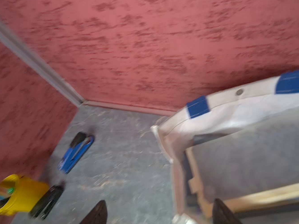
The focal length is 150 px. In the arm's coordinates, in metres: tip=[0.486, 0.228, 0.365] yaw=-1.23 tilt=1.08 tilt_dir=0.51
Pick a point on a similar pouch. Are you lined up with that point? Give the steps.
Similar pouch: at (270, 144)
Spot straight below the gripper: (184, 221)
Offset right in the picture ≈ 0.148 m
Offset up in the picture ≈ 0.110 m
Picture right, in the arm's axes = (cos(yaw), sin(yaw)) = (cos(-1.23), sin(-1.23)) = (0.334, -0.942)
Picture up, in the arm's axes = (-sin(yaw), cos(yaw)) = (0.942, 0.334)
Move = offset right × picture right + offset up × picture up = 0.148 × (0.334, -0.942) + 0.110 × (0.942, 0.334) = (0.153, -0.103) m
Target = tip + move = (0.486, 0.228) + (0.153, -0.103) = (0.639, 0.125) m
Length of the move = √(0.153² + (-0.103)²) = 0.184 m
Lined up (within 0.02 m)? 0.184 ≥ 0.02, so no
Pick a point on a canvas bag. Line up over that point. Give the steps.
Canvas bag: at (247, 104)
Spot straight below the gripper: (184, 221)
Offset right in the picture ≈ 0.120 m
Offset up in the picture ≈ 0.161 m
Picture right, in the arm's axes = (cos(yaw), sin(yaw)) = (cos(-1.23), sin(-1.23)) = (0.334, -0.942)
Picture up, in the arm's axes = (-sin(yaw), cos(yaw)) = (0.942, 0.334)
Move = offset right × picture right + offset up × picture up = 0.120 × (0.334, -0.942) + 0.161 × (0.942, 0.334) = (0.192, -0.059) m
Target = tip + move = (0.486, 0.228) + (0.192, -0.059) = (0.678, 0.169) m
Length of the move = √(0.192² + (-0.059)²) = 0.201 m
Lined up already (within 0.02 m)? 0.201 ≥ 0.02, so no
